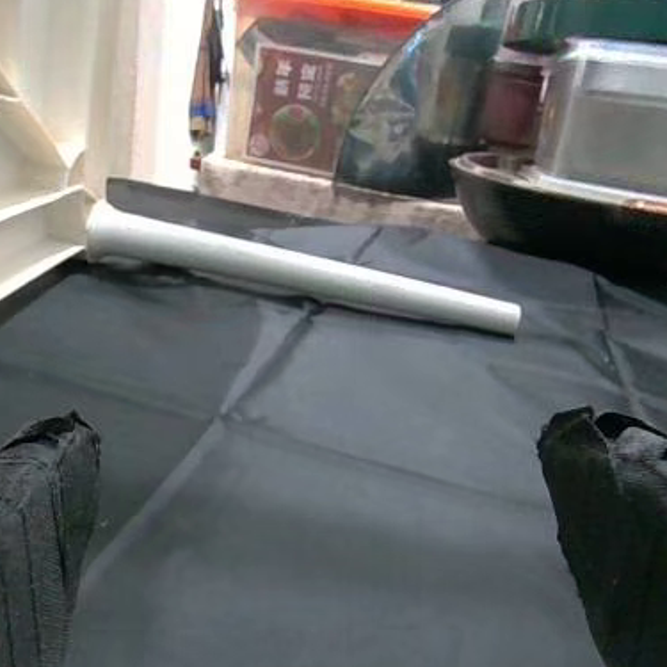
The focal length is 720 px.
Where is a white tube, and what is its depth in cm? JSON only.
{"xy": [125, 235], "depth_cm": 58.9}
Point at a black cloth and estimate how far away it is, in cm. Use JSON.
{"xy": [331, 609], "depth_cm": 26.2}
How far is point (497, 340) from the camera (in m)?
0.554
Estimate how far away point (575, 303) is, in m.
0.674
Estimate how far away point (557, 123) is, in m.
0.754
